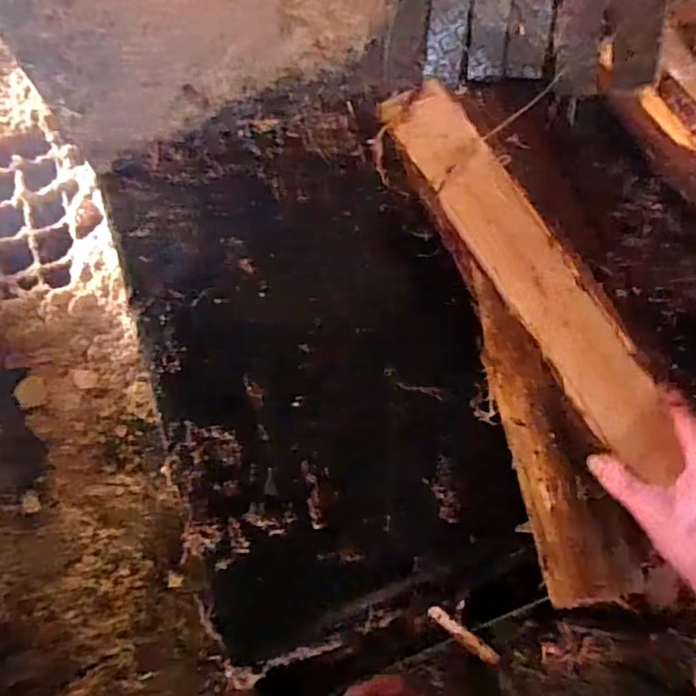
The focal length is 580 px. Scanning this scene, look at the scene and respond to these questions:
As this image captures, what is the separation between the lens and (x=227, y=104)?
2.028 ft

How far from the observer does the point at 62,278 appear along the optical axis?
1.639m

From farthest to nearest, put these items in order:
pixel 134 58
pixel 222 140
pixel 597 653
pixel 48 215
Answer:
pixel 48 215 → pixel 597 653 → pixel 222 140 → pixel 134 58

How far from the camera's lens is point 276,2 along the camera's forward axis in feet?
1.772

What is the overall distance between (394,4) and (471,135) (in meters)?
0.177

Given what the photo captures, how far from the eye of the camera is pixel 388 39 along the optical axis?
0.613m

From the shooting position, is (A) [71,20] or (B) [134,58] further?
(B) [134,58]

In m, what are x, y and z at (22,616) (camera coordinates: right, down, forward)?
(-0.697, 0.579, 1.297)

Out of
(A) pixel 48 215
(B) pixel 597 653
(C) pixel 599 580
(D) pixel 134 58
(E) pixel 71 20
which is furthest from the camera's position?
(A) pixel 48 215

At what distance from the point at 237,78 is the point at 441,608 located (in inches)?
41.22

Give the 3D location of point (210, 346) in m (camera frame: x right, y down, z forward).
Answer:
(-0.133, -0.002, 0.583)

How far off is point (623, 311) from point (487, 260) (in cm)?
18.4

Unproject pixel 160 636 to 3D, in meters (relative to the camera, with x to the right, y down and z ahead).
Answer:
(-0.399, 0.626, 1.283)

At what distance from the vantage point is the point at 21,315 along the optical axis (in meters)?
1.534

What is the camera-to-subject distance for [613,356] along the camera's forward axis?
45.3 centimetres

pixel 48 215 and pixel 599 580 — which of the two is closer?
pixel 599 580

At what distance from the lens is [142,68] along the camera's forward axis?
0.561 metres

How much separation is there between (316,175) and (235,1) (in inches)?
7.05

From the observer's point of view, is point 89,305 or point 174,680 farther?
point 89,305

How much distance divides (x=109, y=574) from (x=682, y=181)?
4.267 feet

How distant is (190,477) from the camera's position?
52.3 cm

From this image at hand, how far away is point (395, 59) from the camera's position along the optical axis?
2.083ft

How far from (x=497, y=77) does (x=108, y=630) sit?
1.290 metres
